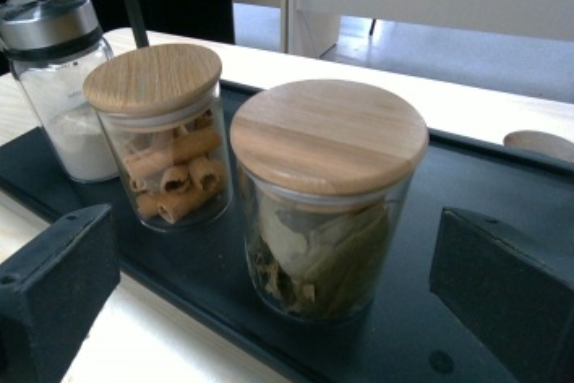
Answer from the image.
Camera directions only: what left/right, up/down and forward/back move takes the leaf jar located at (326,202) to the powder jar located at (62,90)? Report lengths in millimeters. No need to be exact. -> left: 123, then up: 59, then forward: 84
Please state whether the leaf jar located at (326,202) is down or up from the cinnamon jar located at (169,138) in the image frame. -> down
Moving the cinnamon jar located at (169,138) toward the powder jar located at (62,90): is that a move to the left or to the right in this view? -> left
If the cinnamon jar located at (169,138) were pushed to the leaf jar located at (326,202), would it move closer to the viewer or farther from the viewer? -> closer
